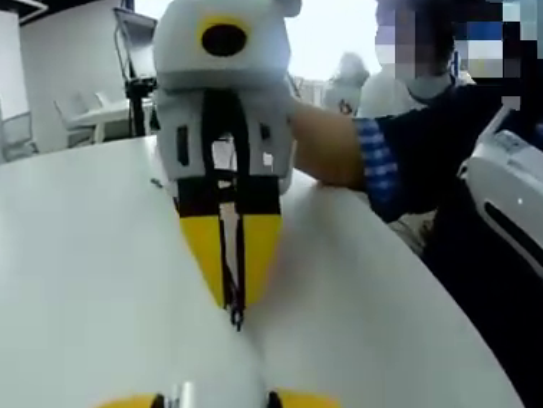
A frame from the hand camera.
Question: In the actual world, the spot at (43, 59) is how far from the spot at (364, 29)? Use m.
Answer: 4.863

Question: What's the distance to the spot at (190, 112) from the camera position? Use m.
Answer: 0.168

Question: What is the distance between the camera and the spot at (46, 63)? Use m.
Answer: 3.338

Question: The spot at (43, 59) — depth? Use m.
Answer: 3.301

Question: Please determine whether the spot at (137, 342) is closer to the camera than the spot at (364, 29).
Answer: yes

